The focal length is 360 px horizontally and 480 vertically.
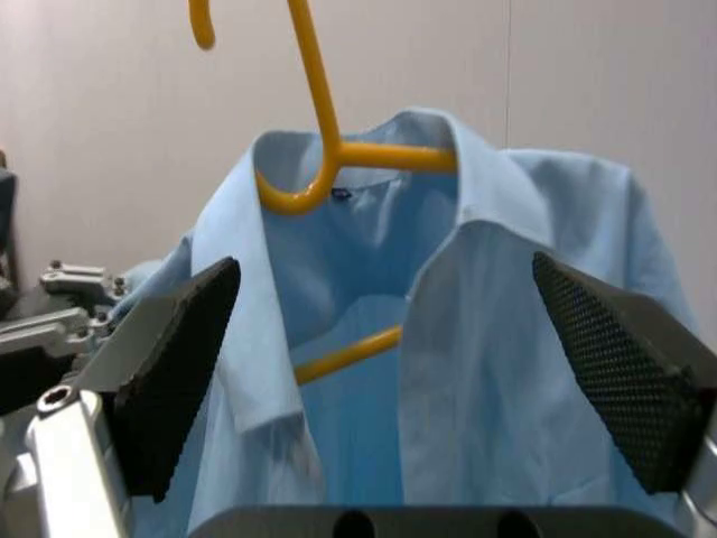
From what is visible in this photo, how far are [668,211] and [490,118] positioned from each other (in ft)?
0.83

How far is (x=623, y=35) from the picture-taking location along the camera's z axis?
18.16 inches

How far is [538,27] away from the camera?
0.52m

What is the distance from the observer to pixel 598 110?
19.33 inches

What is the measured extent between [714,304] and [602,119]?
0.720ft

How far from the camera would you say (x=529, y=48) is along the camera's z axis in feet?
1.73

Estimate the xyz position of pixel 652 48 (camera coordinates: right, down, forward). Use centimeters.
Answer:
(37.0, -20.8, 44.7)

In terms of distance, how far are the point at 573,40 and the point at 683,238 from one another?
24.0cm

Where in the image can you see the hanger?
[325, 168]

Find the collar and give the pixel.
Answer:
(371,178)

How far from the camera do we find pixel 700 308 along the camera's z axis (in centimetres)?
45.6

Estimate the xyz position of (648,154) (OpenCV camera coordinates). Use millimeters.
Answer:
(380, -115, 466)

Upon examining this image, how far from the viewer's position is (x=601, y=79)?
0.48m

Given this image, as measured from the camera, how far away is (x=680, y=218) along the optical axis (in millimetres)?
456

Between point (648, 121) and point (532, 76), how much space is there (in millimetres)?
151

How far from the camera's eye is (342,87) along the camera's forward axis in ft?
1.96
